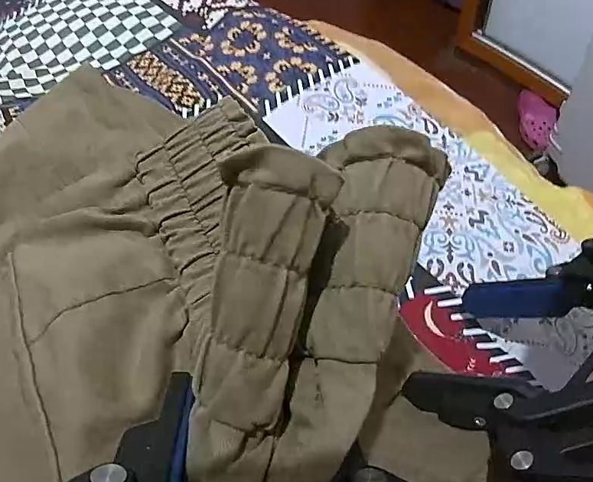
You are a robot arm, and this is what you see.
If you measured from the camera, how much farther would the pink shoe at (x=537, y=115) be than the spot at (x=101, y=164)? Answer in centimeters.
94.8 cm
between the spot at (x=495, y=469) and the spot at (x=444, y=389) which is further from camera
The spot at (x=444, y=389)
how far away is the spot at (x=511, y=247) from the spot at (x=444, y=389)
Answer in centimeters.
13.0 cm
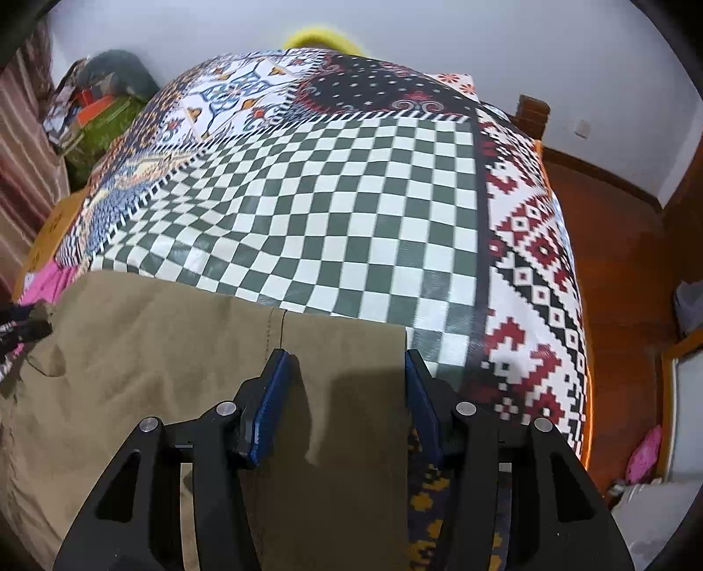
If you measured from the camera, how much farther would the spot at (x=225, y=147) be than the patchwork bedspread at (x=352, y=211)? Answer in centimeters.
7.8 cm
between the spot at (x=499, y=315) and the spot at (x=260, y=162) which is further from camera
The spot at (x=260, y=162)
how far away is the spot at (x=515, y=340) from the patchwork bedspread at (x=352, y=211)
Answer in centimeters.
11.5 cm
